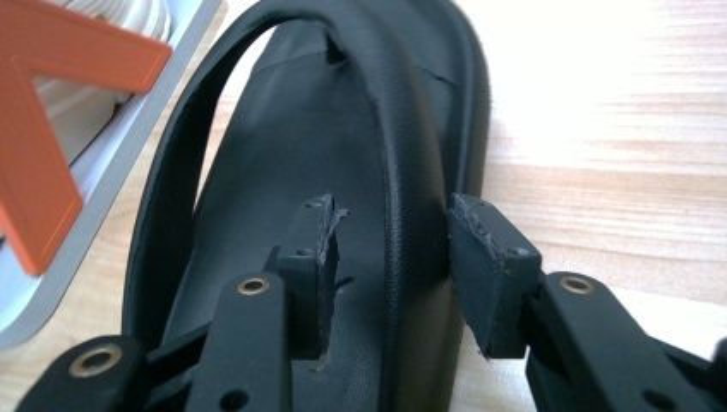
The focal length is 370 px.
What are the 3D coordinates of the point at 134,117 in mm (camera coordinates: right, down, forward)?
(-124, -48, 202)

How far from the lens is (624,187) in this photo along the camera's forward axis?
13.6 cm

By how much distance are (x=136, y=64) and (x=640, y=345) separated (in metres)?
0.24

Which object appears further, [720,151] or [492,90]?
[492,90]

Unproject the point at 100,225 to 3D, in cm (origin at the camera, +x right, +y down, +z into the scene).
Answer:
(-13.1, 1.0, 18.5)

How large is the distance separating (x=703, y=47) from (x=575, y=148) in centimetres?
7.4

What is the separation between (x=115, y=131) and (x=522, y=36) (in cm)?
21.7

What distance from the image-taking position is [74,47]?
171mm

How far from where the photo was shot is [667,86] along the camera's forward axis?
0.495 feet

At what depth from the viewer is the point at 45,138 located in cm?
15.9

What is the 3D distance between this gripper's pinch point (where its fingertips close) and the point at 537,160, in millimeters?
75

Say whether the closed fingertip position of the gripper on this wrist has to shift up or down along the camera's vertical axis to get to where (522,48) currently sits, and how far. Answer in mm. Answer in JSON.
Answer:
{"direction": "up", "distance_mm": 82}

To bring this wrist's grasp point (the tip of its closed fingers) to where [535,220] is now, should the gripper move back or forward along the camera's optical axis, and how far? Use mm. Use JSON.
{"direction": "forward", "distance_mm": 25}

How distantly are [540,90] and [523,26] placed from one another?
43 millimetres

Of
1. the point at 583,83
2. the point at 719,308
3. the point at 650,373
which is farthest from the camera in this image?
the point at 583,83

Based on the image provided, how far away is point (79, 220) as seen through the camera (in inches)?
6.89

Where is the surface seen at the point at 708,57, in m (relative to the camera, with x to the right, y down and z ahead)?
(0.143, -0.061, 0.153)

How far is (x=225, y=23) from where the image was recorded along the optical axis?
0.811 ft

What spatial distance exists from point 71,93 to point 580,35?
0.819 ft

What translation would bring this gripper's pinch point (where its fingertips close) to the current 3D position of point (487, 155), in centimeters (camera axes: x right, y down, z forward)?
(4.3, -2.7, 4.2)

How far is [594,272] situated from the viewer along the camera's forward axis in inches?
4.91

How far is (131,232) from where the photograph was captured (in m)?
0.18

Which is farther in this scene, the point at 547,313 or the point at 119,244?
the point at 119,244

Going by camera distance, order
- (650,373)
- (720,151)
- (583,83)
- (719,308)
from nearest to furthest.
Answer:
1. (650,373)
2. (719,308)
3. (720,151)
4. (583,83)

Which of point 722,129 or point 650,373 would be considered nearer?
point 650,373

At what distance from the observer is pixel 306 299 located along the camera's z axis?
7.1 cm
